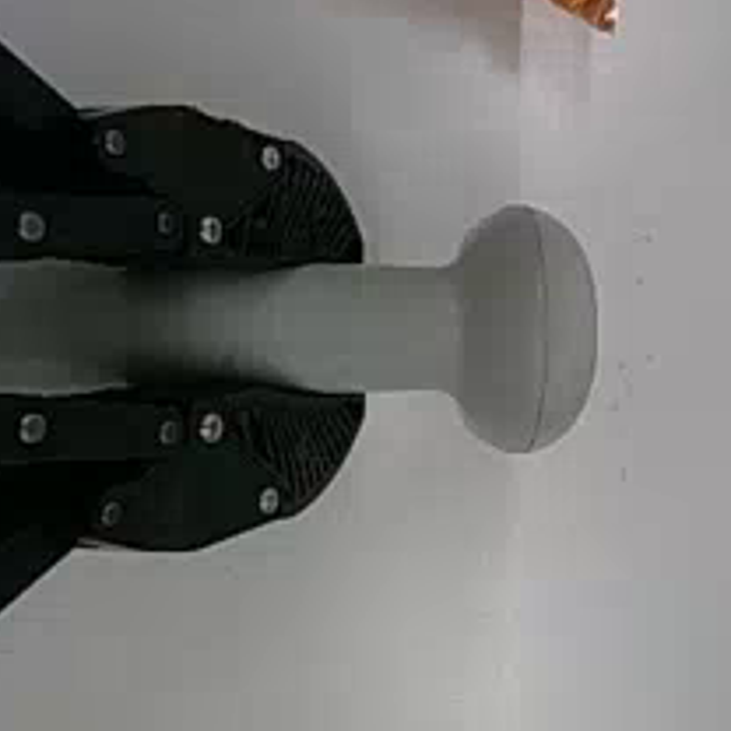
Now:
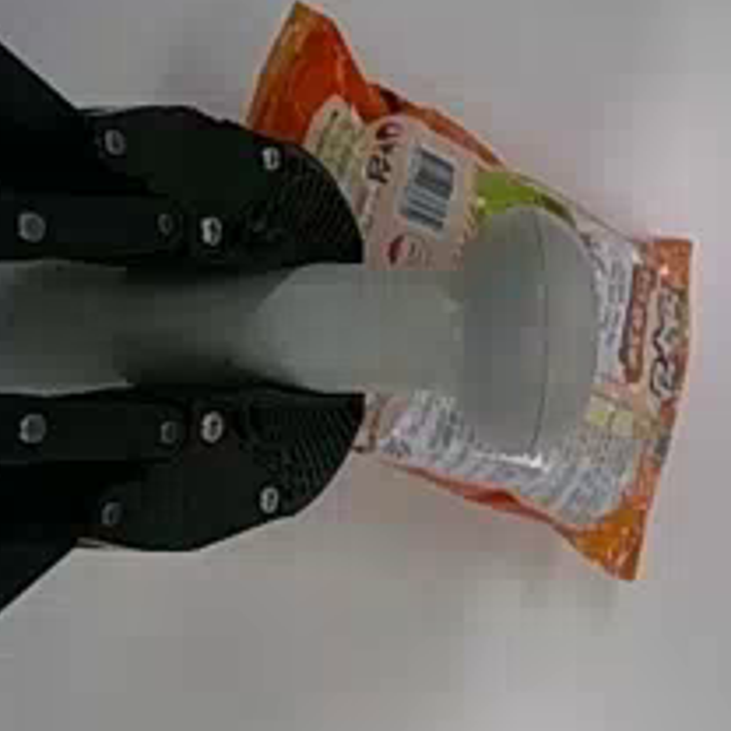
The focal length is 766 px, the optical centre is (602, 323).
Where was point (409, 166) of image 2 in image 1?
out of view
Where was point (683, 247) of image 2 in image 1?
out of view
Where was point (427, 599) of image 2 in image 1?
[384, 47]
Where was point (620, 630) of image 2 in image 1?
[600, 136]
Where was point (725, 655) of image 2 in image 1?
[707, 187]
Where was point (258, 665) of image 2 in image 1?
[192, 74]
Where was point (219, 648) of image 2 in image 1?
[137, 39]
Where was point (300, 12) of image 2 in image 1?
out of view
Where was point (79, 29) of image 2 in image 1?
out of view
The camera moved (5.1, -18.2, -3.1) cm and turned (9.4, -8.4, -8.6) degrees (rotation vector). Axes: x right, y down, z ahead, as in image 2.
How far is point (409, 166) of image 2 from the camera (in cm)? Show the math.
Match in image 1: out of view, so can't triangulate
Depth ~ 27.3 cm
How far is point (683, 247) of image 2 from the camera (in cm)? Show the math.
Match in image 1: out of view, so can't triangulate
Depth ~ 39.4 cm
